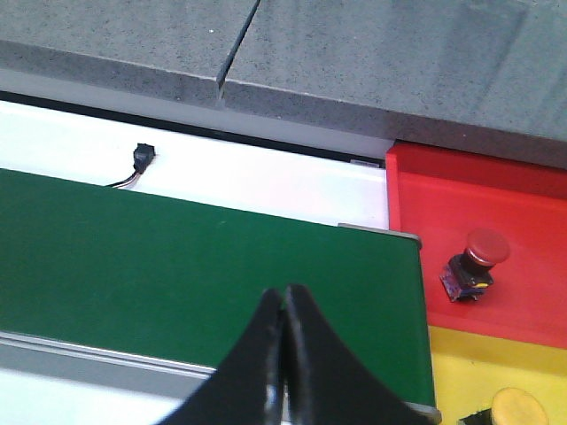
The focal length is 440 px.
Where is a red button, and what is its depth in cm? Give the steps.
Position in the image: (487, 245)
Edge pixels: (467, 246), (508, 246)
Apparent size = 508 - 467 = 41 px
Physical size ≈ 3.7 cm
Distance = focal length × physical size / apparent size = 440 × 3.7 / 41 = 39.7 cm
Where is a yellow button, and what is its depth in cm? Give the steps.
Position in the image: (515, 406)
Edge pixels: (492, 406), (540, 406)
Apparent size = 540 - 492 = 48 px
Physical size ≈ 3.3 cm
Distance = focal length × physical size / apparent size = 440 × 3.3 / 48 = 30.2 cm
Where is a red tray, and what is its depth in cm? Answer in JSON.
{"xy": [446, 192], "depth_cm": 55.4}
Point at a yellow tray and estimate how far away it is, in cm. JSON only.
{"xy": [475, 365], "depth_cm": 39.7}
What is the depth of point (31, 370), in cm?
35.0
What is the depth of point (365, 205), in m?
0.522
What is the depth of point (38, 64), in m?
0.521
